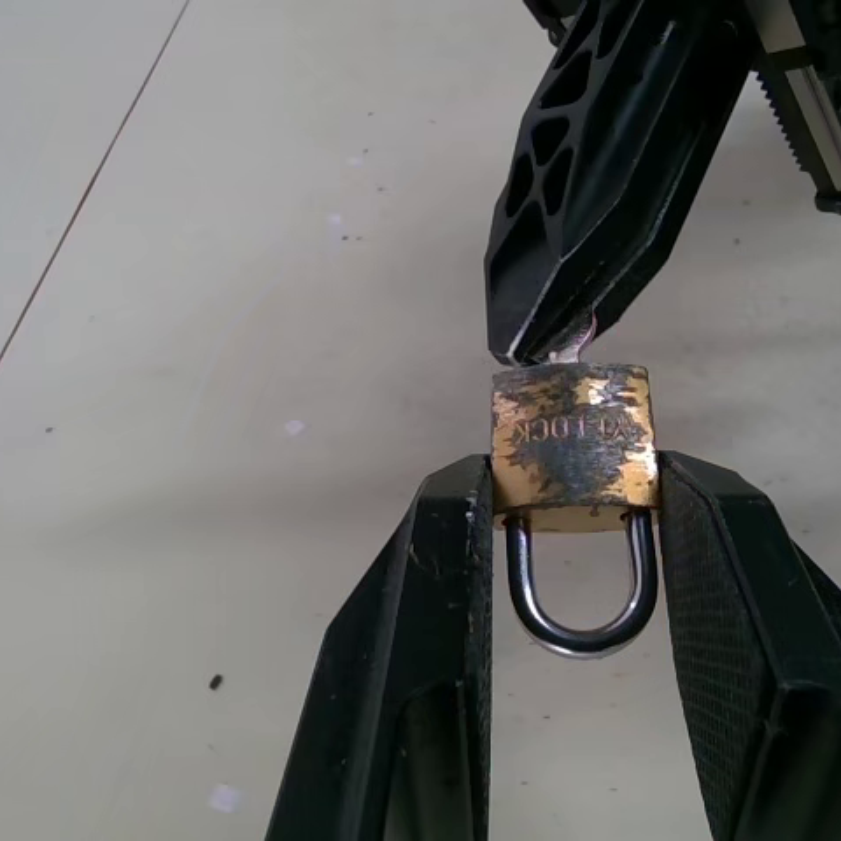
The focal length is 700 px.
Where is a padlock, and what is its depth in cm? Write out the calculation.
Location: (572, 421)
Edge pixels: (575, 363), (575, 656)
Size in pixels = 656 - 363 = 293 px
Physical size ≈ 4.4 cm
Depth = focal length * physical size / size in pixels = 700 * 4.4 / 293 = 10.5 cm
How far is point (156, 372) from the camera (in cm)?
20.9
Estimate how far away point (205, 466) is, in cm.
18.8
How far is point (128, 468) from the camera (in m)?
0.189
